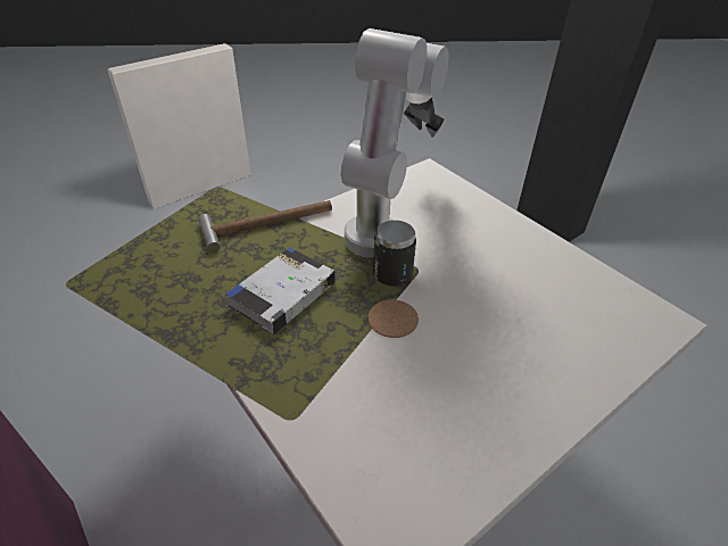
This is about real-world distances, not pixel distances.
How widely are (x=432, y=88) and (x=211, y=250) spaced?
560 millimetres

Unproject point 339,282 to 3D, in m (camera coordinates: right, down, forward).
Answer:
(-0.049, 0.019, 1.047)

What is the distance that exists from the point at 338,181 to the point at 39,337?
1.361 metres

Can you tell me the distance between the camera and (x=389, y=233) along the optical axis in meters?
0.986

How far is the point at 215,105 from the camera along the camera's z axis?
2.166 m

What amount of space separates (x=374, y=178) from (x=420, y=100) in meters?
0.207

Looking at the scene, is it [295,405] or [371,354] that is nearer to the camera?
[295,405]

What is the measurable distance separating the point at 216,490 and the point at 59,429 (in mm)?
507

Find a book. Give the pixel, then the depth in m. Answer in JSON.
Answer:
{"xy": [281, 289], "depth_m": 0.985}

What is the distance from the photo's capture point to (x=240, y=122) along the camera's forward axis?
228.1 cm

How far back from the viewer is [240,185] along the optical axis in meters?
2.404

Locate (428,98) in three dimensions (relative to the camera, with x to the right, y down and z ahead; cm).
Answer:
(13.1, -35.5, 105.7)

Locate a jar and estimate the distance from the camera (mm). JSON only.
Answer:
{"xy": [394, 253], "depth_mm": 977}

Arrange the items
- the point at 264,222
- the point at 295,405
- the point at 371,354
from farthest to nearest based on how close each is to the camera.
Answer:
1. the point at 264,222
2. the point at 371,354
3. the point at 295,405

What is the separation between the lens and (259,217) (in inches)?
45.81

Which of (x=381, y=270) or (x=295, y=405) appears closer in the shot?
(x=295, y=405)

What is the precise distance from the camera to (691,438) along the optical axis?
1.472 meters

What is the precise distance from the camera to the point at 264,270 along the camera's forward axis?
102.5cm

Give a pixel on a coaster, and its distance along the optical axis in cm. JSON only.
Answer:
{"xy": [393, 319], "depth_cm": 96.9}

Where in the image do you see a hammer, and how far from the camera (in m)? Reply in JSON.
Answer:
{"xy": [255, 222], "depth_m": 1.159}

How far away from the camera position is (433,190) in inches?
51.33
